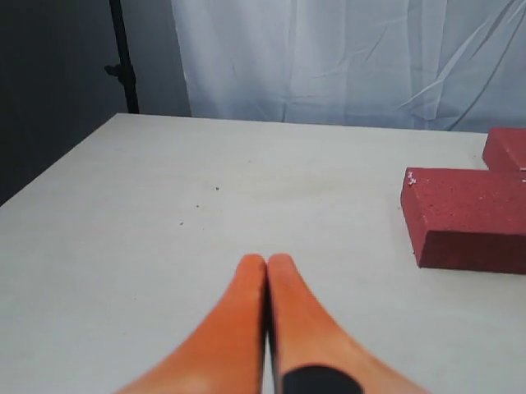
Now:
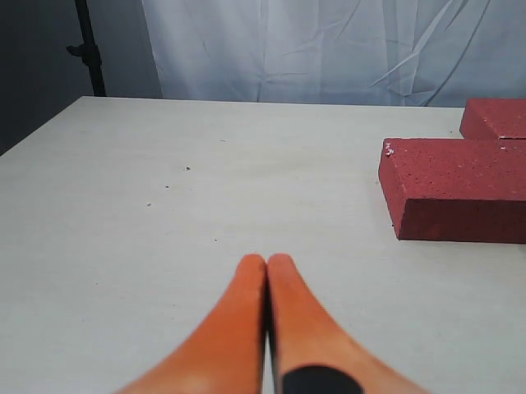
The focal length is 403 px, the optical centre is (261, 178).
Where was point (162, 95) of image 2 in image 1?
[191, 114]
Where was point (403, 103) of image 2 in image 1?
[426, 126]
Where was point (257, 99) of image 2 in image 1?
[283, 119]
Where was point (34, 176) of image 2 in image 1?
[75, 191]
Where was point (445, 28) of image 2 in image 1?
[470, 57]
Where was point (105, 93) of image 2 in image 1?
[138, 111]
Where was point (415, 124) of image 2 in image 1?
[438, 150]
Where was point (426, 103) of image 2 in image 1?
[450, 128]
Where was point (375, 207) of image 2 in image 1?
[396, 234]
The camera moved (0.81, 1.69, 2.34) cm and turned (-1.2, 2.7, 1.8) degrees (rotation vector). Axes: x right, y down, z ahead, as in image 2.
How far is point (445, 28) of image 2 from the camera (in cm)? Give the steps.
Same point in image 1: (470, 57)
Lens distortion: small
Without the rotation = (470, 57) rotated by (1.2, -2.7, -1.8) degrees = (444, 44)
Parallax in y = 44 - 28 = 16 px
Pixels from centre = 44 - 178 = -134 px
Depth = (focal length * move down - pixels from centre * move ahead) / parallax = (403 * 1.69 - (-134) * 2.34) / 16 = (681.07 - (-313.56)) / 16 = 994.63 / 16 = 62.2 cm
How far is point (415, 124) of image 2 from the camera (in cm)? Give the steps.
Same point in image 1: (438, 150)
Lens distortion: small
Without the rotation = (438, 150) rotated by (1.2, -2.7, -1.8) degrees = (415, 137)
Parallax in y = 137 - 124 = 13 px
Pixels from centre = 137 - 178 = -41 px
Depth = (focal length * move down - pixels from centre * move ahead) / parallax = (403 * 1.69 - (-41) * 2.34) / 13 = (681.07 - (-95.94)) / 13 = 777.01 / 13 = 59.8 cm
